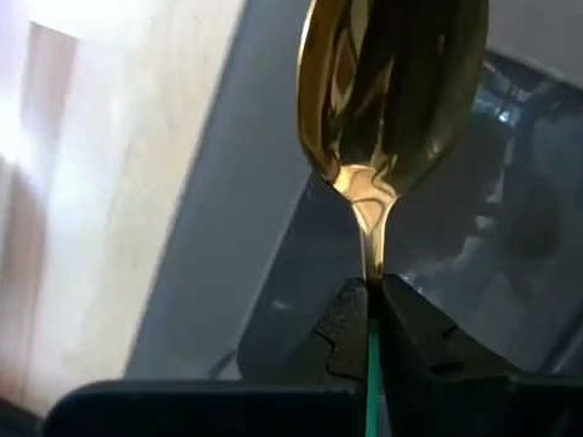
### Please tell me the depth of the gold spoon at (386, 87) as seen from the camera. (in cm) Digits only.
9.6

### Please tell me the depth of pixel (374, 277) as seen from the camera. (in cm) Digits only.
10.3

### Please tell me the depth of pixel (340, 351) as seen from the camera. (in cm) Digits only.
6.5

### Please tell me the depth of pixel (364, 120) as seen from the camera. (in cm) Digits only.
9.8

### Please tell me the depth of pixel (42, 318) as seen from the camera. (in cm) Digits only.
22.6

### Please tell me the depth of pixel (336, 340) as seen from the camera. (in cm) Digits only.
6.9

